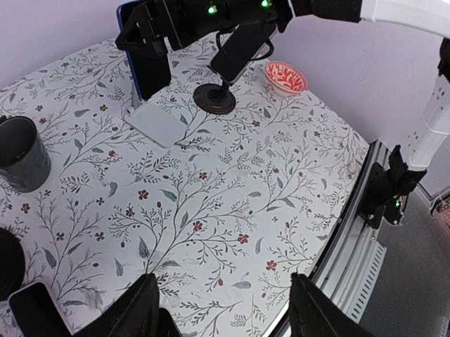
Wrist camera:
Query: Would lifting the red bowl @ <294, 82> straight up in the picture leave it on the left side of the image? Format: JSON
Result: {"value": "no"}
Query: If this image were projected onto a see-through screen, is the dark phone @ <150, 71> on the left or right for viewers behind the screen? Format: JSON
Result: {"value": "right"}
